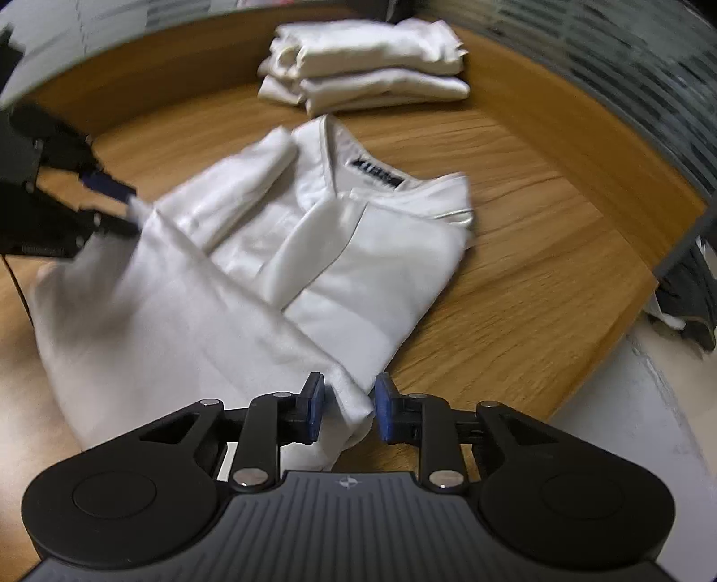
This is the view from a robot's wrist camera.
* **farther from lens, the spot at 103,344 or the spot at 379,97:** The spot at 379,97.
* **the spot at 474,349 depth from viewpoint:** 9.4 inches.
* **the spot at 315,305 z-depth:** 9.0 inches.
* **the spot at 440,449-the spot at 598,285 closer to camera:** The spot at 440,449.
* **depth at the spot at 170,160:** 13.4 inches.
